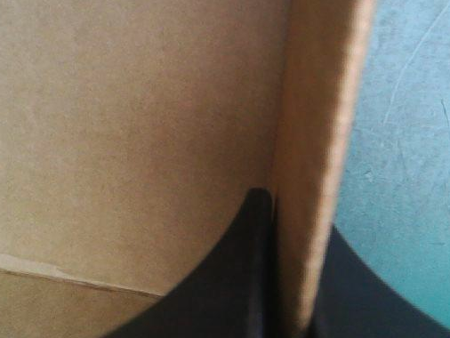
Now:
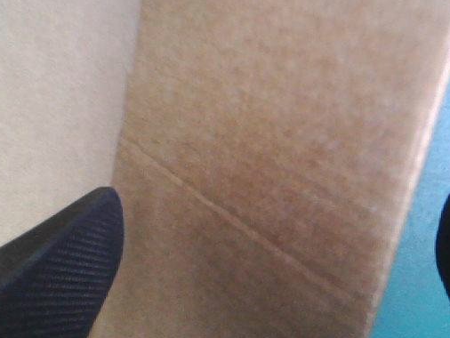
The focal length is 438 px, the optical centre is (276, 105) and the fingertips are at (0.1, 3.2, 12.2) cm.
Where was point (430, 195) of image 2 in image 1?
[421, 139]
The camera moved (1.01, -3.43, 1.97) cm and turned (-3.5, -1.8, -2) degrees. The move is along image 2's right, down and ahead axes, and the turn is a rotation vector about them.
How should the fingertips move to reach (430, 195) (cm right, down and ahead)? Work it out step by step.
In image 1: (421, 139)
Lens distortion: small
Without the rotation = (421, 139) rotated by (3.5, 1.8, 2) degrees = (435, 118)
Disparity in y = 118 - 195 = -77 px
Pixels from centre = 118 - 105 = 13 px
Depth = (focal length * move down - pixels from centre * move ahead) / disparity = (438 * (-3.43) - 13 * 1.97) / (-77) = (-1502.34 - 25.61) / (-77) = -1527.95 / (-77) = 19.8 cm
Right of the camera = (x - centre x) * depth / focal length = (430 - 276) * 19.8 / 438 = 7.0 cm
Down from the camera = (y - centre y) * depth / focal length = (195 - 105) * 19.8 / 438 = 4.1 cm
From the fingertips = (right, down, depth) - fingertips = (7.0, 4.1, 19.8) - (0.1, 3.2, 12.2) = (6.9, 0.9, 7.6) cm
Is that point where the fingertips would close? no
